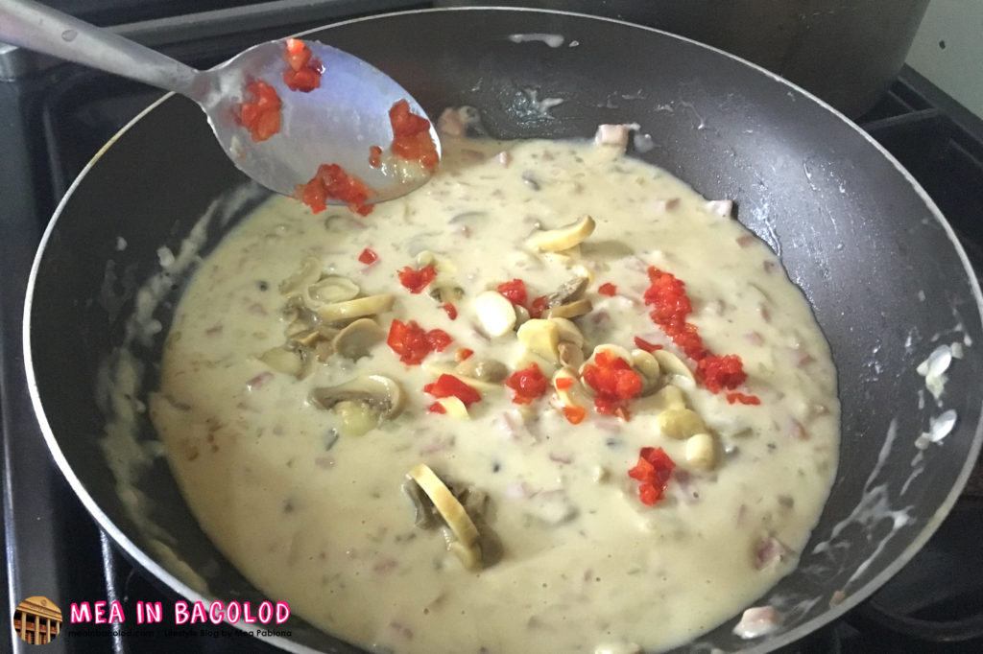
the cream sauce at [504, 448] est. width	20.3 centimetres
the mushroom slice in sauce at [450, 516] long side	3.3 centimetres
the cream sauce at [504, 448] observed depth	33.2 centimetres
